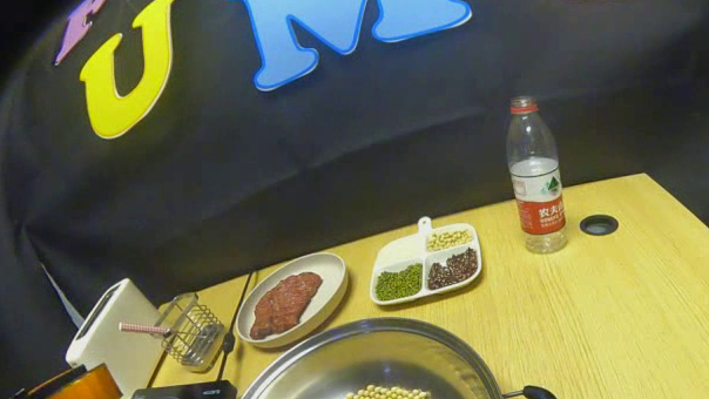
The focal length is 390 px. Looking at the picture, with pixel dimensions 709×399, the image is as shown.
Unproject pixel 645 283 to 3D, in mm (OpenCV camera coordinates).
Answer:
(307, 90, 304)

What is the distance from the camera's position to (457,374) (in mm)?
264

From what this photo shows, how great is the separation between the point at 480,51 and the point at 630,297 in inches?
17.50

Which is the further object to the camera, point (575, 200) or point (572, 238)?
point (575, 200)

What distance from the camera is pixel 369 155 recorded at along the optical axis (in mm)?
619

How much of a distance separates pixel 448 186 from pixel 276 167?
30.1 cm

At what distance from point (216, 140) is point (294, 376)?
0.486 m

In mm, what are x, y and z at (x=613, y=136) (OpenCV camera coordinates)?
(399, -143, 505)

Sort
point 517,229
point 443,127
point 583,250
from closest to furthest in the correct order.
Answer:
point 583,250, point 517,229, point 443,127

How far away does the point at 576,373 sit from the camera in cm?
24.8

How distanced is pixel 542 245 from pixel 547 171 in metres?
0.112

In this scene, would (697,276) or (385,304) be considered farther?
(385,304)

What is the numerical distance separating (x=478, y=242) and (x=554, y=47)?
362 mm

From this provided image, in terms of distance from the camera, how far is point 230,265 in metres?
0.773

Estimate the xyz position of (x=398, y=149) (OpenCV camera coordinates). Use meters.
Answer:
(0.066, -0.091, 0.605)

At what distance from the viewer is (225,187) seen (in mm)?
690

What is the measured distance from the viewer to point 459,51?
0.520 meters

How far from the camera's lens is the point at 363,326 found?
34.9cm

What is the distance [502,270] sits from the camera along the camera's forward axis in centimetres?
43.7

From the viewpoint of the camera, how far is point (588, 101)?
0.495 m

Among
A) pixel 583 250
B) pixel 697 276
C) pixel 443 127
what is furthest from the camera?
pixel 443 127

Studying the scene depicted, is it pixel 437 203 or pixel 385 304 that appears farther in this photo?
pixel 437 203

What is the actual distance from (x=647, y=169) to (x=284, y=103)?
24.65 inches
